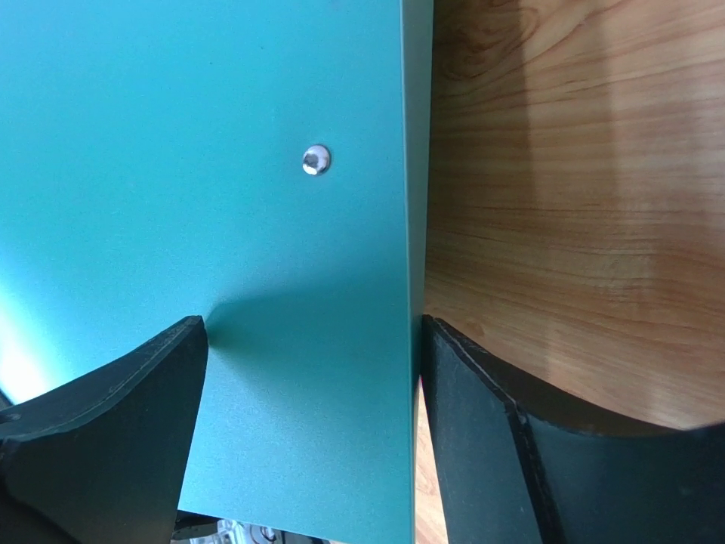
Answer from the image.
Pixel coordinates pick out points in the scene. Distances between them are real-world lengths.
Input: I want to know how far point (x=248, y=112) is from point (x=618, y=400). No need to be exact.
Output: approx 13 cm
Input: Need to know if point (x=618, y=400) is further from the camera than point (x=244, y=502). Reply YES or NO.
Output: NO.
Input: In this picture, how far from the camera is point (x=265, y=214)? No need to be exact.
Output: Around 13 cm.
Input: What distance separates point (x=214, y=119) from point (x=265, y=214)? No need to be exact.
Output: That's roughly 3 cm.
